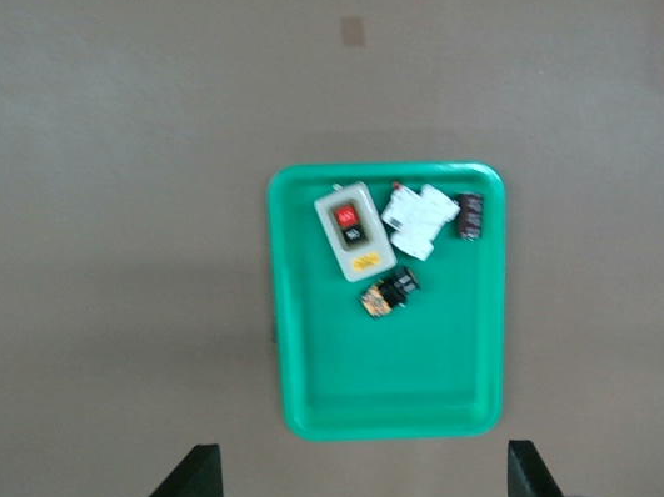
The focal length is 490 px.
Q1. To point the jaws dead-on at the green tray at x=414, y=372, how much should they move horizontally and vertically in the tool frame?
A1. right: 0.030 m, down: 0.107 m

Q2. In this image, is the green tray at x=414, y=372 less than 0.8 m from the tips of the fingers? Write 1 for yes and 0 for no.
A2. 1

